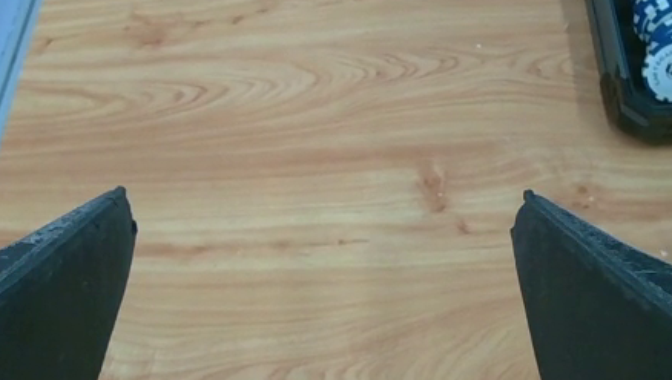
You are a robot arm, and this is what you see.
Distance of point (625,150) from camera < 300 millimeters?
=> no
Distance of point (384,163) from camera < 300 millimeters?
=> no
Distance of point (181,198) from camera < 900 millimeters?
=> yes
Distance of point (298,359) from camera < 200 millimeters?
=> no
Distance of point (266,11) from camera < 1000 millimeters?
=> yes
